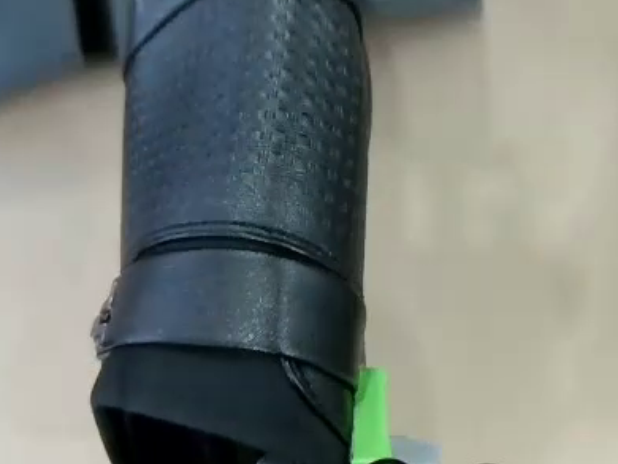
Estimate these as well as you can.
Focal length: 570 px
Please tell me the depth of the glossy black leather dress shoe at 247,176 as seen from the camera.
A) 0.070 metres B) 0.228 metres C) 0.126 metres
C
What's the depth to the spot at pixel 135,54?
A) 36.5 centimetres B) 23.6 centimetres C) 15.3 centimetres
C
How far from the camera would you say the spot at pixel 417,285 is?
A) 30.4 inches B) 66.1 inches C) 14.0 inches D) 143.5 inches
C
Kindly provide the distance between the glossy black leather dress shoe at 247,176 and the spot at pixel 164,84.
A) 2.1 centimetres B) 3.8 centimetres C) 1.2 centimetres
B
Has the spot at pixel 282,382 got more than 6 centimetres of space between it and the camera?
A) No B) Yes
B
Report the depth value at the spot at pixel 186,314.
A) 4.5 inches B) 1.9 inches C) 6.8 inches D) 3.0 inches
A
